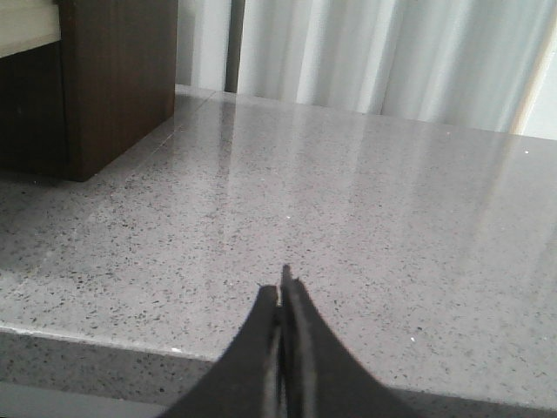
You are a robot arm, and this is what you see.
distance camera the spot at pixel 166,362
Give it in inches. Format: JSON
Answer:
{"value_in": 8.6}
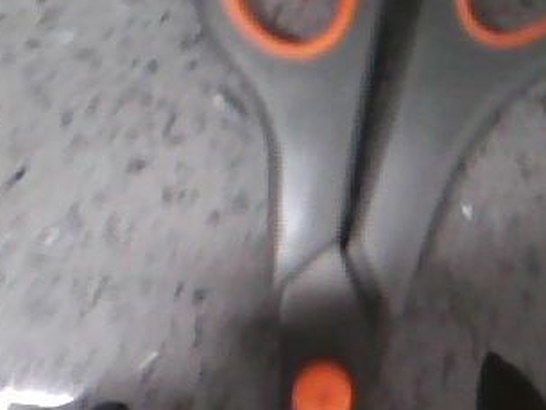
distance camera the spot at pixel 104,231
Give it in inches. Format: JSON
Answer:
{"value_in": 6.0}
